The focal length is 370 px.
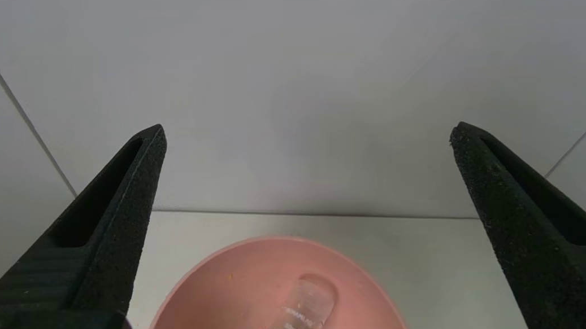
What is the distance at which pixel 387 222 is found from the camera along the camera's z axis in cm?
34.2

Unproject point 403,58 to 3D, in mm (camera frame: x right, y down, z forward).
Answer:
(66, -64, 218)

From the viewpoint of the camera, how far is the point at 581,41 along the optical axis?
21.4 centimetres

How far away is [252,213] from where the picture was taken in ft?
1.130

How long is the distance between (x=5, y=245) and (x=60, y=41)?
302mm

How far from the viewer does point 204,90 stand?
23.1 centimetres

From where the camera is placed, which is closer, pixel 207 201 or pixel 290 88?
pixel 290 88

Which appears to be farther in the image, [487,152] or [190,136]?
[190,136]

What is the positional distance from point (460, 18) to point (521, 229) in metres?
0.154

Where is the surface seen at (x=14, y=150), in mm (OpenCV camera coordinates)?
(-212, -10, 268)

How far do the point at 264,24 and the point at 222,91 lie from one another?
54mm

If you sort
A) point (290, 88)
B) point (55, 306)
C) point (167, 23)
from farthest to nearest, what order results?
1. point (290, 88)
2. point (167, 23)
3. point (55, 306)

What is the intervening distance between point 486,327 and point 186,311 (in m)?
0.232

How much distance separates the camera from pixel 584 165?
0.304 m

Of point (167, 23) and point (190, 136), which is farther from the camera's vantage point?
point (190, 136)

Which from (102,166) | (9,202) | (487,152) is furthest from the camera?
(9,202)

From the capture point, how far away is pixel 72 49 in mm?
204

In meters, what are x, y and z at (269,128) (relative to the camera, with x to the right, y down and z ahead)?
(-0.017, -0.026, 0.259)

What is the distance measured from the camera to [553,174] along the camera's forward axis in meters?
0.314

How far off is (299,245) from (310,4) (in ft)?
0.488

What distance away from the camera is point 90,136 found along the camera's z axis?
25.9cm

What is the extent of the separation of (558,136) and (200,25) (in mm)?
268

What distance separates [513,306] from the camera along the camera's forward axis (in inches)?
12.16
